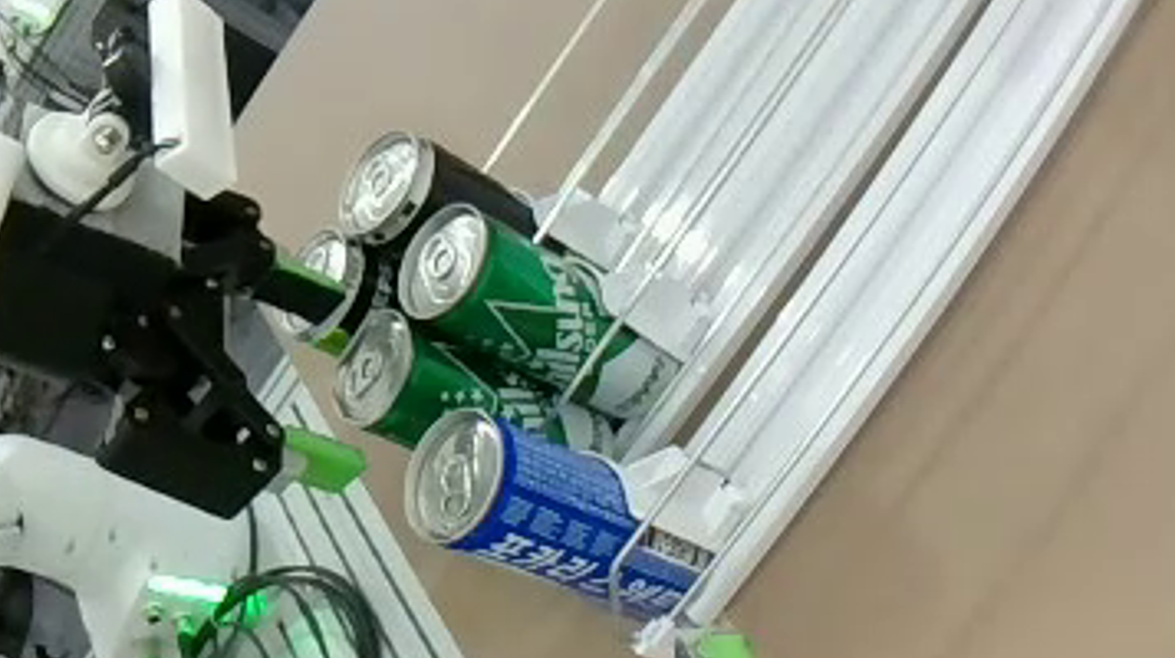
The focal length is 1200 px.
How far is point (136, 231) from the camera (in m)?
0.399
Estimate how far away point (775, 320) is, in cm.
51.5
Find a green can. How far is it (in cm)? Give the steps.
Location: (515, 304)
Edges: (513, 369), (569, 257)
Size in pixels = √((569 − 513)² + (369 − 257)²) = 125 px
Real size ≈ 5.5 cm
Depth = focal length × real size ÷ size in pixels = 1200 × 5.5 ÷ 125 = 52.8 cm
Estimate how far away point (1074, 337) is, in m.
0.411
